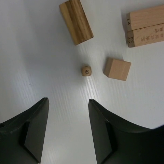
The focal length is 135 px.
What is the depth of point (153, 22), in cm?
19.2
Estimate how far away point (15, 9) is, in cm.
21.2
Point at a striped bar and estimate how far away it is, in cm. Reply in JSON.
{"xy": [75, 21], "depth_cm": 19.0}
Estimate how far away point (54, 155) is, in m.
0.28
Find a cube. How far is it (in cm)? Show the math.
Pixel: (118, 68)
Endpoints: (104, 65), (128, 72)
Apparent size = √((128 - 104)² + (72 - 65)²) = 25 px
True size ≈ 4.2 cm
Depth = focal length · true size / apparent size = 135 · 4.2 / 25 = 22.7 cm
